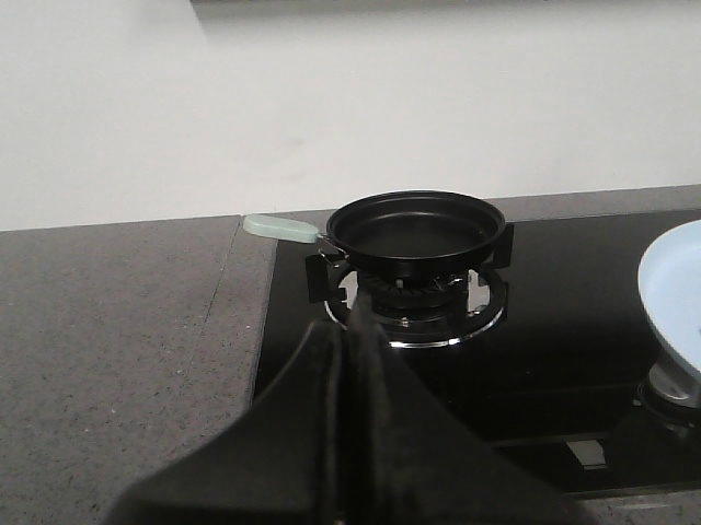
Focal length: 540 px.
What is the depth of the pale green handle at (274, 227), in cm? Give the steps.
Physical span ≈ 6.5 cm
Endpoints: (243, 222), (319, 235)
Span in the image = √((319 - 243)² + (235 - 222)²) = 77 px
Distance from the camera = focal length · physical span / span in the image = 540 · 6.5 / 77 = 45.6 cm
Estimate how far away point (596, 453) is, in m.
0.354
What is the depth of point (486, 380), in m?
0.423
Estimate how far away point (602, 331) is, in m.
0.472
